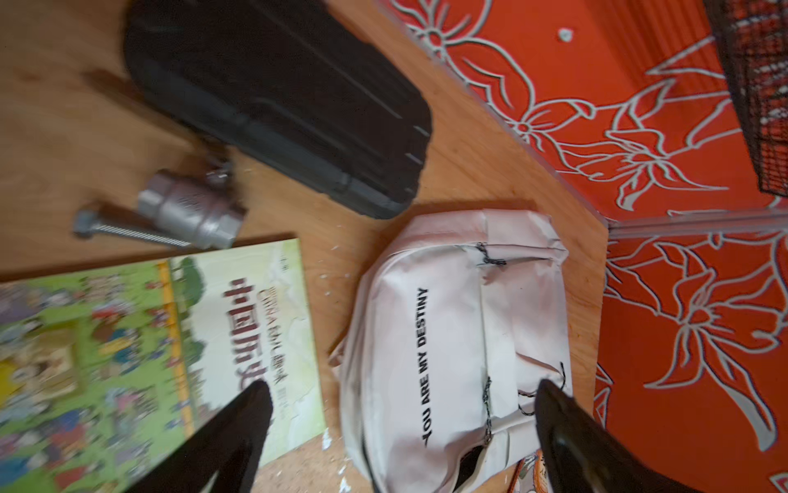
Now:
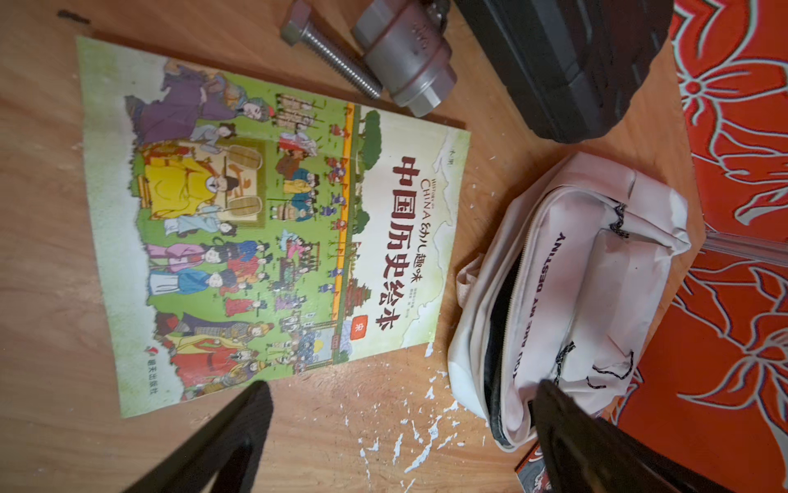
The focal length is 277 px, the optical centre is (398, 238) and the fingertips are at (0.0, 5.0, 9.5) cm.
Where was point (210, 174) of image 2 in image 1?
[16, 367]
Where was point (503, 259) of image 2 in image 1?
[359, 334]
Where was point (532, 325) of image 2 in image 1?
[430, 378]
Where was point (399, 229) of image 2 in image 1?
[244, 342]
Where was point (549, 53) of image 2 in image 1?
[319, 174]
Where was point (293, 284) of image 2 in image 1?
[133, 433]
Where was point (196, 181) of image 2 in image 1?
[1, 378]
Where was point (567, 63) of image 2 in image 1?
[337, 176]
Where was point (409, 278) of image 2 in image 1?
[272, 381]
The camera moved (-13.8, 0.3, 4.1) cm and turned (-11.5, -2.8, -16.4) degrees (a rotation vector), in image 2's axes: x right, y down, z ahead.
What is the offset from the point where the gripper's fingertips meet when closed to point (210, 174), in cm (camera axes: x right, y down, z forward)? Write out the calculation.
In image 1: (16, 367)
Lens distortion: small
Without the rotation = (16, 367) rotated by (11.5, 2.8, 16.4) degrees = (52, 201)
Parallax in x = 52 - 210 = -158 px
Pixels from centre = 52 - 398 = -346 px
Depth = (focal length * move right - pixels from centre * move ahead) / parallax = (277 * (-13.8) - (-346) * 4.1) / (-158) = (-3822.6 - (-1418.6)) / (-158) = -2404 / (-158) = 15.2 cm
Right of the camera: about -10.4 cm
Down from the camera: about -3.3 cm
From the fingertips = (right, down, depth) - fingertips = (-10.4, -3.3, 15.2) - (0.0, 5.0, 9.5) = (-10.4, -8.3, 5.7) cm
Between the fingers? no
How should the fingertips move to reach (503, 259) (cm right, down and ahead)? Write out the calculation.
In image 1: (359, 334)
Lens distortion: small
Without the rotation = (359, 334) rotated by (11.5, 2.8, 16.4) degrees = (357, 263)
Parallax in x = 357 - 503 = -146 px
Pixels from centre = 357 - 398 = -41 px
Depth = (focal length * move right - pixels from centre * move ahead) / parallax = (277 * (-13.8) - (-41) * 4.1) / (-146) = (-3822.6 - (-168.1)) / (-146) = -3654.5 / (-146) = 25.0 cm
Right of the camera = (x - centre x) * depth / focal length = (503 - 398) * 25.0 / 277 = 9.5 cm
Down from the camera = (y - centre y) * depth / focal length = (259 - 238) * 25.0 / 277 = 1.9 cm
From the fingertips = (right, down, depth) - fingertips = (9.5, 1.9, 25.0) - (0.0, 5.0, 9.5) = (9.5, -3.1, 15.5) cm
Between the fingers? no
